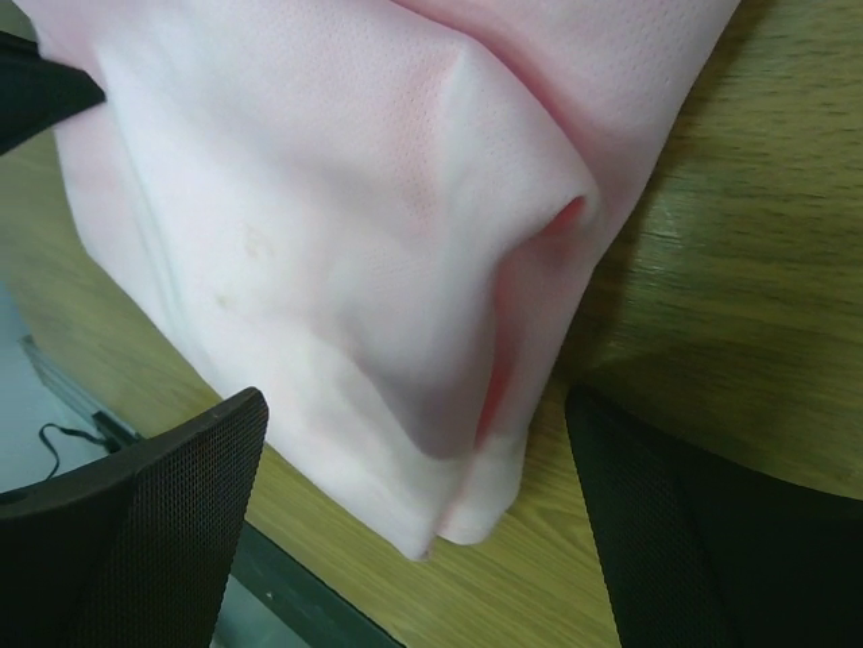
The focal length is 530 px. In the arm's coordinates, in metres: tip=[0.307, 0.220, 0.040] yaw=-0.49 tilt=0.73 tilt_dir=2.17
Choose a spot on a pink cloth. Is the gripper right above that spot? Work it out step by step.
Pink cloth: pixel (360, 203)
Where the gripper would land: (413, 396)
Offset right in the image ≈ -0.020 m
Offset up in the image ≈ 0.050 m
Image right, in the arm's axes = (cos(yaw), sin(yaw)) = (cos(-0.49), sin(-0.49)) = (0.882, -0.471)
Image up, in the arm's axes = (-sin(yaw), cos(yaw)) = (0.471, 0.882)
Move = offset right · image right + offset up · image up = -0.020 · (0.882, -0.471) + 0.050 · (0.471, 0.882) = (0.006, 0.054) m
Target = tip + move = (0.307, 0.220) + (0.006, 0.054) = (0.313, 0.274) m
Length of the move = √(0.006² + 0.054²) = 0.054 m
Lined up (within 0.02 m)? 0.054 ≥ 0.02, so no
